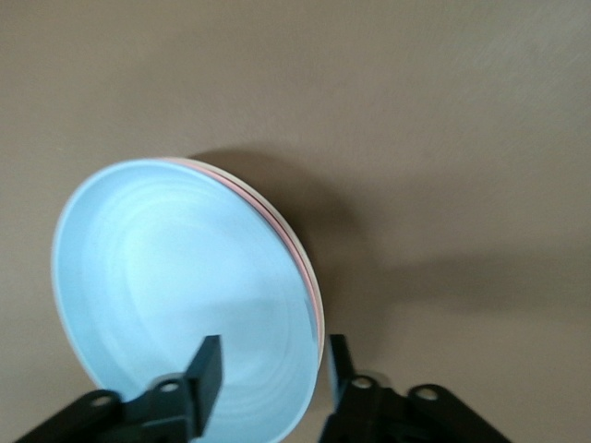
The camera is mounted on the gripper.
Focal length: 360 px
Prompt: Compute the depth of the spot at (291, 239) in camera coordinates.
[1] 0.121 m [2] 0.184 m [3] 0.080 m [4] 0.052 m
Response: 2

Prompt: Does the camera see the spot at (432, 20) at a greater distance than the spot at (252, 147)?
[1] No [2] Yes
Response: 1

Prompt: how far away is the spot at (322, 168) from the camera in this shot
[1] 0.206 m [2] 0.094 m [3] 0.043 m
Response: 1

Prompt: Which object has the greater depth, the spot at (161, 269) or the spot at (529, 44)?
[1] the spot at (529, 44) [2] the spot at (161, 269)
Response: 2

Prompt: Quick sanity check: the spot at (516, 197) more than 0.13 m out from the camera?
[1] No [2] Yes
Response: 2

